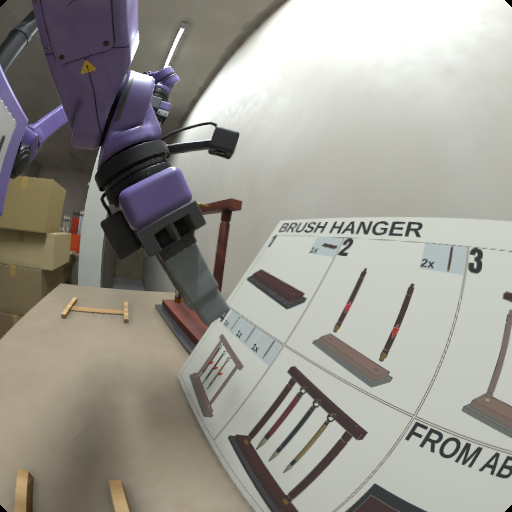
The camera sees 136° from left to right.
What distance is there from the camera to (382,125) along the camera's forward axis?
0.32 m

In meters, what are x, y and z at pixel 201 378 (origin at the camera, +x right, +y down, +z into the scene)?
(-0.070, 0.158, 0.241)

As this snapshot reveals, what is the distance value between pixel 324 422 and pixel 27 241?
1.62 metres

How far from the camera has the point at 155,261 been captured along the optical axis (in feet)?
8.37

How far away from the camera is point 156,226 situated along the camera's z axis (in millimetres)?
133

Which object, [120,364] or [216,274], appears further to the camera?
[216,274]

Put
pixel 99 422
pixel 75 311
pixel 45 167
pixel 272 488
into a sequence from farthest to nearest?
pixel 45 167, pixel 75 311, pixel 99 422, pixel 272 488

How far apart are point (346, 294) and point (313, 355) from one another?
0.06 metres

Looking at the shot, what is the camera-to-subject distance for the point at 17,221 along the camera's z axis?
685 mm

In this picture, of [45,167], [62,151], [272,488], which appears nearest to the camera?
[272,488]

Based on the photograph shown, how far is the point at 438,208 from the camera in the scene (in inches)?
9.65

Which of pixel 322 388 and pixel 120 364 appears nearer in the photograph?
pixel 322 388

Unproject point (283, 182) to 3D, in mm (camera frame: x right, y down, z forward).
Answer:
(77, -206, 577)

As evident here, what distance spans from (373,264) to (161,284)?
214.6cm

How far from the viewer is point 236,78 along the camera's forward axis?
1042 millimetres

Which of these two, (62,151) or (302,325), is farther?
(62,151)

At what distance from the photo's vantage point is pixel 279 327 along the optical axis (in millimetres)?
213

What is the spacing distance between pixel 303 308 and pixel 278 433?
0.12m

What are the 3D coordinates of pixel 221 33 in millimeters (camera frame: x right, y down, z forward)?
(-278, -1795, 1053)

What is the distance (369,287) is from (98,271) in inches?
78.07

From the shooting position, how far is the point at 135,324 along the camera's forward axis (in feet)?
1.43

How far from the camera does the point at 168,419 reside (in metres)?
0.19

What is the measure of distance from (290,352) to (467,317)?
151 mm
